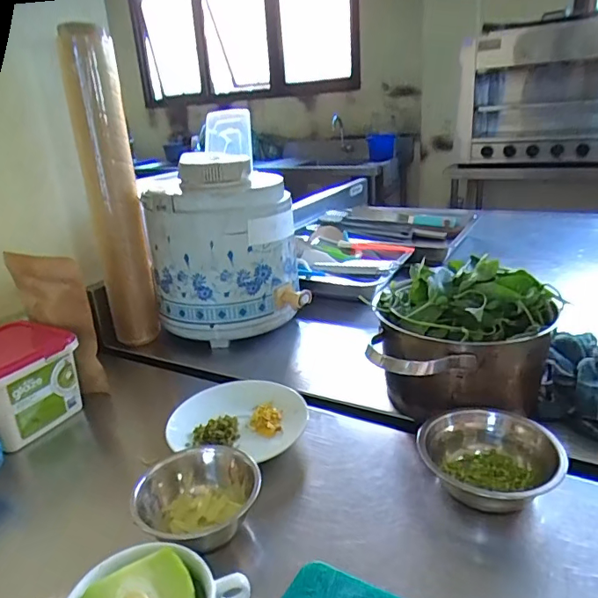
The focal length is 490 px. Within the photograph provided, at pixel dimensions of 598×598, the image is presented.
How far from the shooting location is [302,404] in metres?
0.59

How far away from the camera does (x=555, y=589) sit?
0.38 meters

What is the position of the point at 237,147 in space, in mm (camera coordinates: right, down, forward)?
(-235, -576, 1872)

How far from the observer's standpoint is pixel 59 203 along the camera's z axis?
782 mm

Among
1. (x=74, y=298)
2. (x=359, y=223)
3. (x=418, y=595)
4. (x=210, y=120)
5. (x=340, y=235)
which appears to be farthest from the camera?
(x=210, y=120)

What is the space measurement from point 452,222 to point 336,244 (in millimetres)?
461

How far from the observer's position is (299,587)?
1.240 ft

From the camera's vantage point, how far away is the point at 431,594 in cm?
38.1

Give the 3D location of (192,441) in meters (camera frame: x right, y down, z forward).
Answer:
(-0.118, 0.158, 0.546)

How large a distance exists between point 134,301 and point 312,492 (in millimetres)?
460

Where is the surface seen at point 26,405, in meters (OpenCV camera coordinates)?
(-0.315, 0.124, 0.571)

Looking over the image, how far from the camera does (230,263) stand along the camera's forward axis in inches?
28.43

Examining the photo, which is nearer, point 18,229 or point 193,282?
point 193,282

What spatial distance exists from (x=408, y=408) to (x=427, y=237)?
86.0cm

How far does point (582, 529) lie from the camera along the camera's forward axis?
424 millimetres

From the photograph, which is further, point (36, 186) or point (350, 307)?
point (350, 307)

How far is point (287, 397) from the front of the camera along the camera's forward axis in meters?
0.60

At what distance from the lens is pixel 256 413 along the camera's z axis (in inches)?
22.78

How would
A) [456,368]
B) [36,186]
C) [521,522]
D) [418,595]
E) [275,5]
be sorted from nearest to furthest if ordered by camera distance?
[418,595] → [521,522] → [456,368] → [36,186] → [275,5]

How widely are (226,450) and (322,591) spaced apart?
157 millimetres

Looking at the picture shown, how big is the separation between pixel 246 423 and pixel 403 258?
627 mm

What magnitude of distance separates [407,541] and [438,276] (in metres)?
0.29

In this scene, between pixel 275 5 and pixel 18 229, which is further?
pixel 275 5
